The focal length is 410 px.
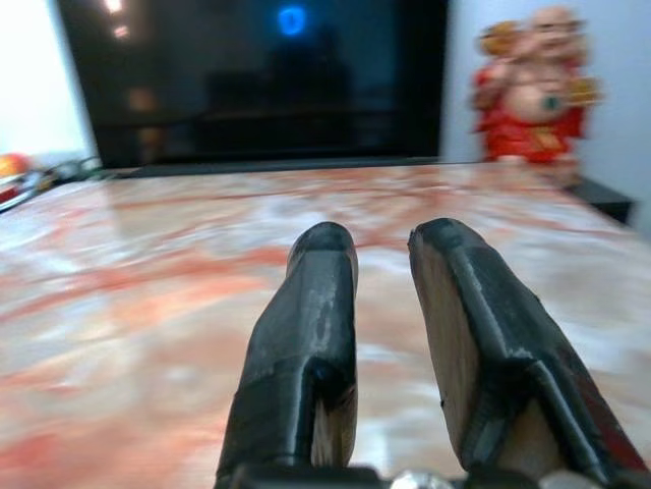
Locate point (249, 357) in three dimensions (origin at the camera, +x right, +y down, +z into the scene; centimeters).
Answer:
(-1.2, 1.8, 6.5)

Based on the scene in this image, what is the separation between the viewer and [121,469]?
22.3cm

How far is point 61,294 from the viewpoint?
1.307 ft

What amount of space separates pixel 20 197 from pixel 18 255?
479 mm

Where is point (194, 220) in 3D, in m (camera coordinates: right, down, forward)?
(-0.185, -0.031, 0.573)

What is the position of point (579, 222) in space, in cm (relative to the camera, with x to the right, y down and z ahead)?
(30.9, -2.5, 49.2)

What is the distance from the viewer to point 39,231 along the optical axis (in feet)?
1.882

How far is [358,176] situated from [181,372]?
0.584 metres

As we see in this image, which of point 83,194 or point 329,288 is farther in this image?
point 83,194

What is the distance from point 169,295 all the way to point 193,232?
0.154 metres

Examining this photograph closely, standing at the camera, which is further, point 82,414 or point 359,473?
point 82,414

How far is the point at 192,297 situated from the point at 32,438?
160mm

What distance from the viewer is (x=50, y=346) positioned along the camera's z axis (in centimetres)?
32.4

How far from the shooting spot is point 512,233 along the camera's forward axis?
0.472 meters

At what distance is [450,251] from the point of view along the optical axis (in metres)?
0.077

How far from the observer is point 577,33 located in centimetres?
104.1

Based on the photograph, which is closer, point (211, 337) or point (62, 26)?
point (211, 337)

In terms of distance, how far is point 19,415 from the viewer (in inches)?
10.30

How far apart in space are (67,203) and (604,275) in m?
0.839

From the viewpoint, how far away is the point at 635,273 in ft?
1.258

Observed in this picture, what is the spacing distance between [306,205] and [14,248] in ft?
1.268

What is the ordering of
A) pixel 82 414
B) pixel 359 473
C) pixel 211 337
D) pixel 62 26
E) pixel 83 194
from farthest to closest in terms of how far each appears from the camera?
pixel 62 26 → pixel 83 194 → pixel 211 337 → pixel 82 414 → pixel 359 473

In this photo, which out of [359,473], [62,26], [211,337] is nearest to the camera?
[359,473]
